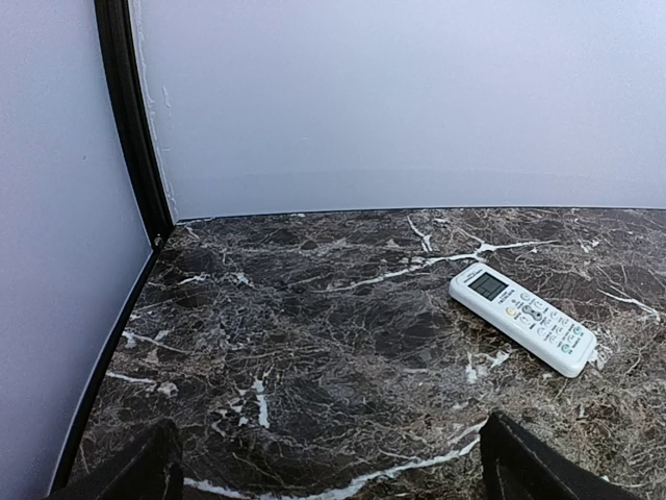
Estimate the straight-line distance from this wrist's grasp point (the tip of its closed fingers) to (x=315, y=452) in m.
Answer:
0.12

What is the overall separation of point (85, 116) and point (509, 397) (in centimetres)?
44.9

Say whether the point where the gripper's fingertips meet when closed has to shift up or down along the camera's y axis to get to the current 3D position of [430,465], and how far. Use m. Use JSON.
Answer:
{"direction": "down", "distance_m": 0.073}

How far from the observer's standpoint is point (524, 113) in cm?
38.9

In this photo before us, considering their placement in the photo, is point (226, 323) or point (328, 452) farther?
point (226, 323)

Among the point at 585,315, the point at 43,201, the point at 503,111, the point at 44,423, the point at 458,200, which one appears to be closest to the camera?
the point at 44,423

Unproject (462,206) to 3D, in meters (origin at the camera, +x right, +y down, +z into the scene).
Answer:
(0.187, -0.061, 0.459)

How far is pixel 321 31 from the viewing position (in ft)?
1.12

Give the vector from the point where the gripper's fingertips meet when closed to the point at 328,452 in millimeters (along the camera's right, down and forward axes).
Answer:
(0, 67, 100)

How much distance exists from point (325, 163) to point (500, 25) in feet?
0.92

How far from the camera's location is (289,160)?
425 mm

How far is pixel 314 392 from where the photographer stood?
0.750 ft

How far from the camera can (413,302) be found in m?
0.29

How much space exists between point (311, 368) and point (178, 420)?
101 millimetres

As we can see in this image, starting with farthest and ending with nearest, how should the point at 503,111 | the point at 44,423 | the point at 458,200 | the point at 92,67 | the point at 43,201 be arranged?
1. the point at 458,200
2. the point at 503,111
3. the point at 92,67
4. the point at 43,201
5. the point at 44,423

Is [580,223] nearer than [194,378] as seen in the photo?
No

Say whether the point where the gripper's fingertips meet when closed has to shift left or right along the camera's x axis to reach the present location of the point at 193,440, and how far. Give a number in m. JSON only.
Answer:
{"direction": "left", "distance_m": 0.087}

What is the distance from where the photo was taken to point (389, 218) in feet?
1.34

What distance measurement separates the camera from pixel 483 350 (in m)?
0.25

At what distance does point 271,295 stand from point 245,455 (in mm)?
148

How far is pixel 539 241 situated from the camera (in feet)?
1.19

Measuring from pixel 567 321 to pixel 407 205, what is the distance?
265mm

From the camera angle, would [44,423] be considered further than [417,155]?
No

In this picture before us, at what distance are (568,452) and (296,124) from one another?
0.41 m

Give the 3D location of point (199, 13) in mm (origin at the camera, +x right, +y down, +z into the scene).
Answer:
(-140, -266, 320)

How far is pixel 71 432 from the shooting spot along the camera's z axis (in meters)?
0.19

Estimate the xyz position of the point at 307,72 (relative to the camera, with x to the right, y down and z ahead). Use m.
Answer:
(-0.019, -0.201, 0.367)
